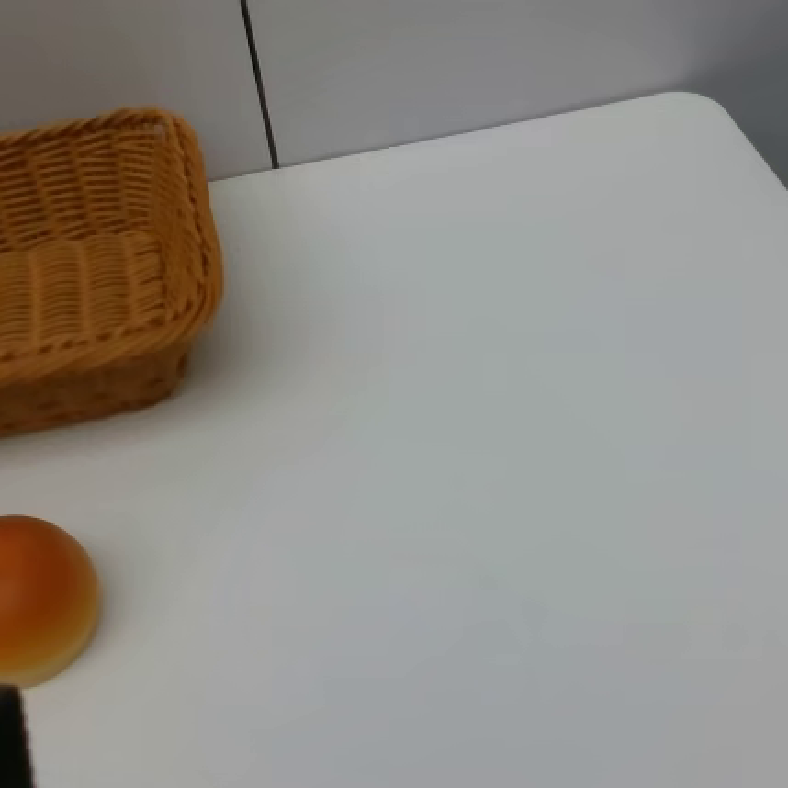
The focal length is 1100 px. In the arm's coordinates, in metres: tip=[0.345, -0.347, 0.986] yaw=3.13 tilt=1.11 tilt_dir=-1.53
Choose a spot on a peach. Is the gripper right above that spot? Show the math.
Peach: pixel (10, 596)
Where the gripper would land: below the image
Offset right in the image ~ -0.171 m
Offset up in the image ~ 0.177 m
Image right, in the arm's axes = (cos(yaw), sin(yaw)) = (cos(3.13), sin(3.13)) = (-1.000, 0.012)
Image up, in the arm's axes = (-sin(yaw), cos(yaw)) = (-0.012, -1.000)
Move = offset right * image right + offset up * image up = -0.171 * (-1.000, 0.012) + 0.177 * (-0.012, -1.000) = (0.169, -0.179) m
Goal = tip + move = (0.345, -0.347) + (0.169, -0.179) = (0.514, -0.526) m
Distance to move = sqrt(0.169**2 + (-0.179)**2) = 0.246 m
Lined up (within 0.02 m)? 0.246 >= 0.02, so no
